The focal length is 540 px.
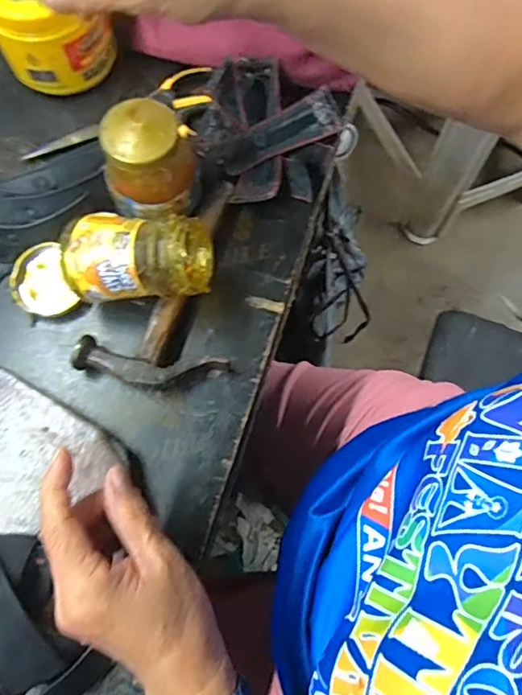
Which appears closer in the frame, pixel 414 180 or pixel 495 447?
pixel 495 447

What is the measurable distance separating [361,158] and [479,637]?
1.086 metres

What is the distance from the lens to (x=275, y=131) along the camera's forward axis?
0.463 metres

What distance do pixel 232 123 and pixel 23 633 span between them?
416 mm

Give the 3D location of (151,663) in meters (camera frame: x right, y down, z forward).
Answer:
(-0.059, 0.171, 0.293)

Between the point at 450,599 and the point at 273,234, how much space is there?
0.309 metres

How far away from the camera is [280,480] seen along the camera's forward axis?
2.082 feet

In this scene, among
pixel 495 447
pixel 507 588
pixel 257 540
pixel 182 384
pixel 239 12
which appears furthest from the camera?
pixel 257 540

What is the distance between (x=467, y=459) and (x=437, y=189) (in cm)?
100.4

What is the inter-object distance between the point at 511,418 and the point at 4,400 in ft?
1.107

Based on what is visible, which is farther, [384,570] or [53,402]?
[53,402]

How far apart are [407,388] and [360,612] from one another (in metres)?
0.314

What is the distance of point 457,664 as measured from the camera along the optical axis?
0.211m

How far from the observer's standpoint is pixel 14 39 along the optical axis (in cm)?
43.9

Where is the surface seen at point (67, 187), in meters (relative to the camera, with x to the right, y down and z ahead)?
(-0.156, -0.129, 0.436)

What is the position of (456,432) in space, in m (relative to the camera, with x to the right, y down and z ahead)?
(0.103, 0.045, 0.285)

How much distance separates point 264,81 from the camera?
1.523 ft

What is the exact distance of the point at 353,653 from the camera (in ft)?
0.863

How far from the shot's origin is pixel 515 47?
0.313m

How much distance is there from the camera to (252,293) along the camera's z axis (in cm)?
44.4

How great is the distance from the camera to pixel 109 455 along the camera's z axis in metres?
0.388

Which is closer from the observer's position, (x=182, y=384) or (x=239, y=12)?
(x=239, y=12)

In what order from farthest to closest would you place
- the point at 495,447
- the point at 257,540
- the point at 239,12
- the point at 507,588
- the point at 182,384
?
the point at 257,540, the point at 182,384, the point at 239,12, the point at 495,447, the point at 507,588
